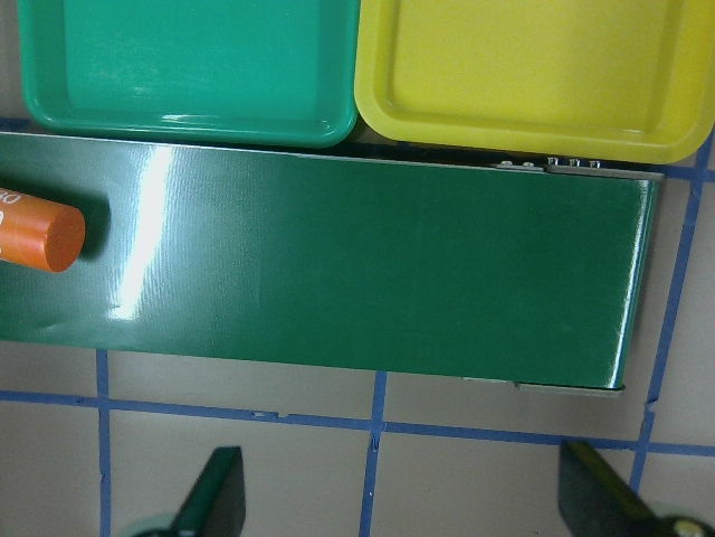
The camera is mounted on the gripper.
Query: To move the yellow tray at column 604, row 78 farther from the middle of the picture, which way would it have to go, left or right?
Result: right
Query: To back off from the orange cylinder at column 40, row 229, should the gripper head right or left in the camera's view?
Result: right
